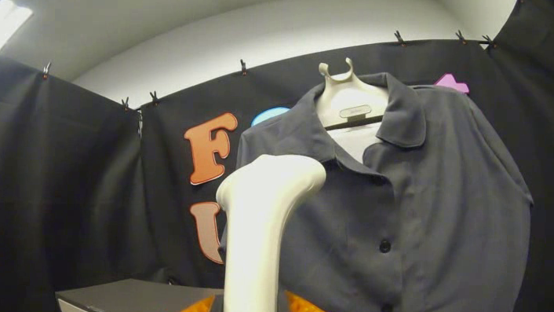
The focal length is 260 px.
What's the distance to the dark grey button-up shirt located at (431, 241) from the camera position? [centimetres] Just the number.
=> 27.0
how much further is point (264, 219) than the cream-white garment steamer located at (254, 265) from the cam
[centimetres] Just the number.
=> 2.1
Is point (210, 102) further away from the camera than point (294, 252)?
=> yes
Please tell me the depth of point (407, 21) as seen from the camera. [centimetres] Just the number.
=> 152.4
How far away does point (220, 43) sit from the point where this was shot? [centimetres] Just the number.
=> 177.8
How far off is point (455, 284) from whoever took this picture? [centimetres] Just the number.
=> 23.0
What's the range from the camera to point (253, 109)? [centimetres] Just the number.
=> 121.4
